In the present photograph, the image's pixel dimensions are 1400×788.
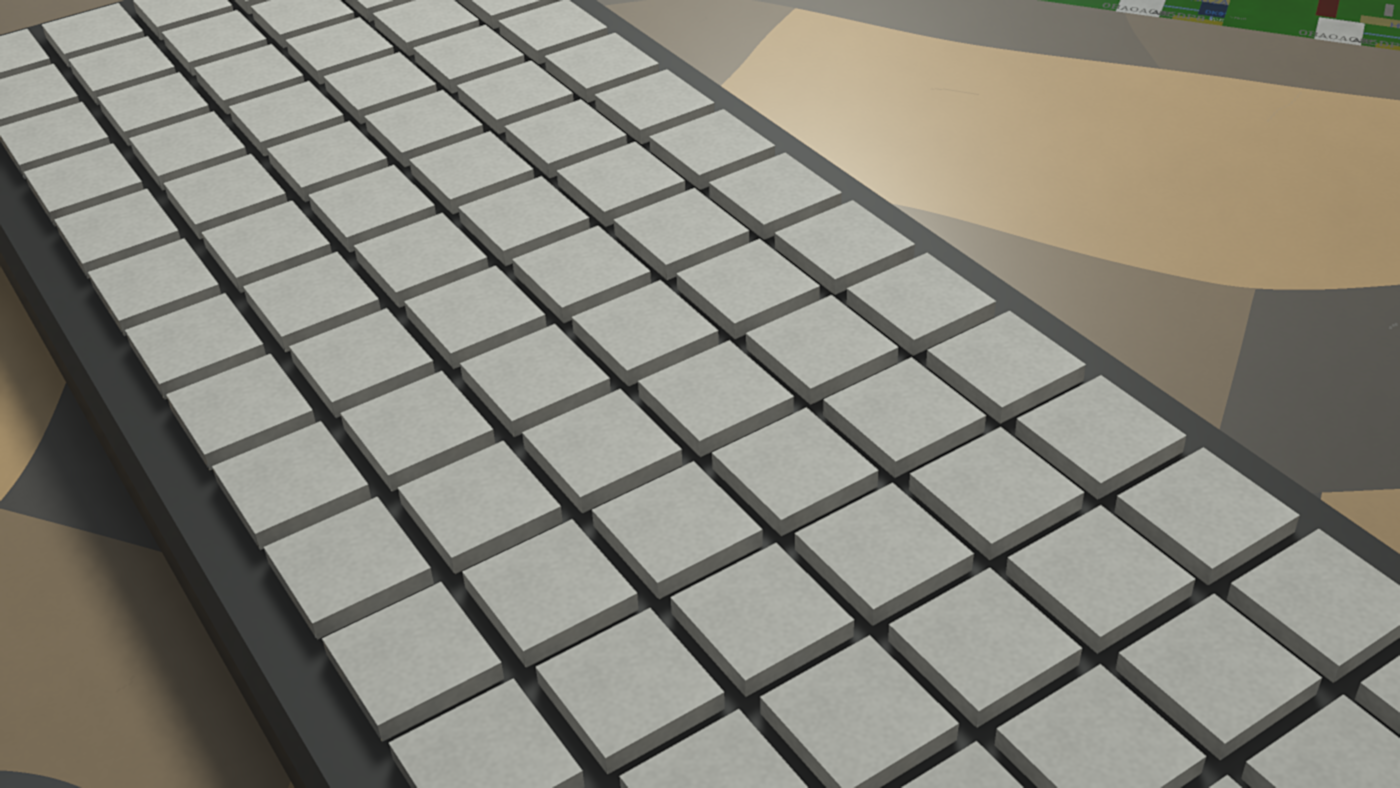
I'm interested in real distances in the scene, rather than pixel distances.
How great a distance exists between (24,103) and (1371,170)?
0.833ft

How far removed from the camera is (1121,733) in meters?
0.173

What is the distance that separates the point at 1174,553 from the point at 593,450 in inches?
3.04

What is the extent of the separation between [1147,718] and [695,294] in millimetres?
98

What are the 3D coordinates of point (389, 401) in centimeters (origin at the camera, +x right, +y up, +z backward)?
(-4.4, -0.1, -22.2)

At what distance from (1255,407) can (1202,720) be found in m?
0.080

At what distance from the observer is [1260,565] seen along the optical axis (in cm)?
19.1

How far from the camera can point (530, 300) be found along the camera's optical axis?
239 mm

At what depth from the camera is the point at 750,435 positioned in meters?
0.213

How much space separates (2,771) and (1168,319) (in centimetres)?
18.7

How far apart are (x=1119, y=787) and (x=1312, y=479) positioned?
80 millimetres

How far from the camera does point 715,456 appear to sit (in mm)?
210

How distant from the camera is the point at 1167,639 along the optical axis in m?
0.183

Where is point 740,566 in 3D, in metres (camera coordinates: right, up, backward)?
(0.005, -0.022, -0.194)

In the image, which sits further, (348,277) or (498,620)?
(348,277)

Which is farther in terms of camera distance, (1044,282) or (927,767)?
(1044,282)

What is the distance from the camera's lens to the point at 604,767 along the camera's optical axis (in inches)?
6.87

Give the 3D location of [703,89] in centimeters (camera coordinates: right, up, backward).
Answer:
(0.1, 5.8, -29.4)

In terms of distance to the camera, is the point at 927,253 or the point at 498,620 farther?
the point at 927,253

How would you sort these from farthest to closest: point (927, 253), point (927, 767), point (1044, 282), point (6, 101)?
point (6, 101) > point (1044, 282) > point (927, 253) > point (927, 767)

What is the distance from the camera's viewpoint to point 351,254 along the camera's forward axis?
0.840 ft

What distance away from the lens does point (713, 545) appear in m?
0.197

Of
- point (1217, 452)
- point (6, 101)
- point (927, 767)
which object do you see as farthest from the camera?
point (6, 101)
